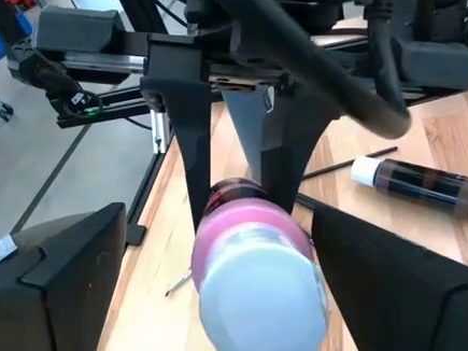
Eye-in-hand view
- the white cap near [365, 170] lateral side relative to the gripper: Right.
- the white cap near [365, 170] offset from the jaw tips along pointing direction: 21.1 cm.
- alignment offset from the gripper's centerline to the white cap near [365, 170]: Right 15.9 cm, then down 7.2 cm.
